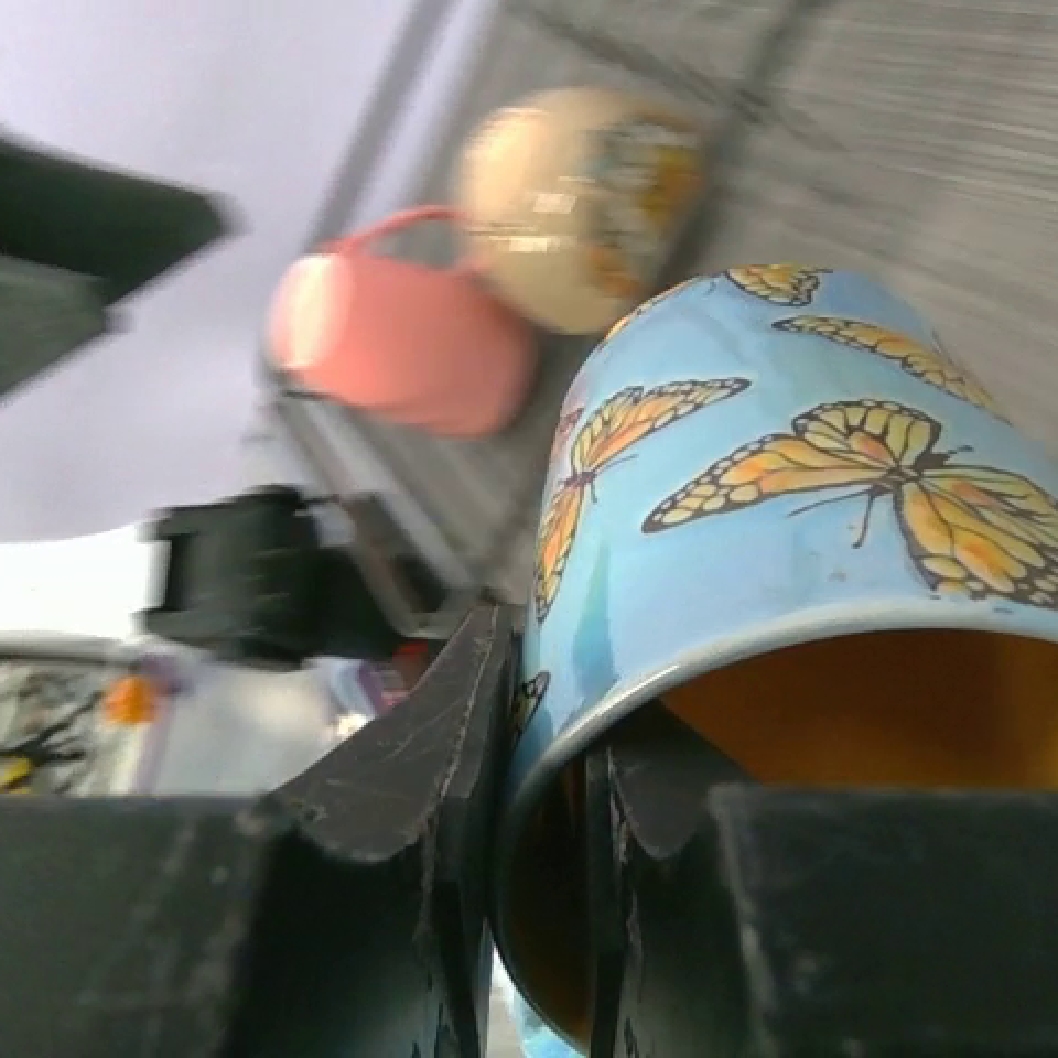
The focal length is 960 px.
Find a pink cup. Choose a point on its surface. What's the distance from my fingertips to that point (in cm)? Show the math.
Where the fingertips would meet: pixel (536, 640), depth ≈ 14.9 cm
Pink cup: pixel (389, 344), depth ≈ 44.4 cm
Forward = object depth - fingertip depth = 44.4 - 14.9 = 29.5 cm
Right of the fingertips ≈ -7.5 cm
Down from the fingertips ≈ -10.4 cm
Straight-line distance = √(forward² + right² + down²) = √(29.5² + (-7.5)² + (-10.4)²) = 32.2 cm
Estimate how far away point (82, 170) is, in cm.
28.6
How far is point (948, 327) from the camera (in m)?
0.34
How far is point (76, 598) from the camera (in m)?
0.47
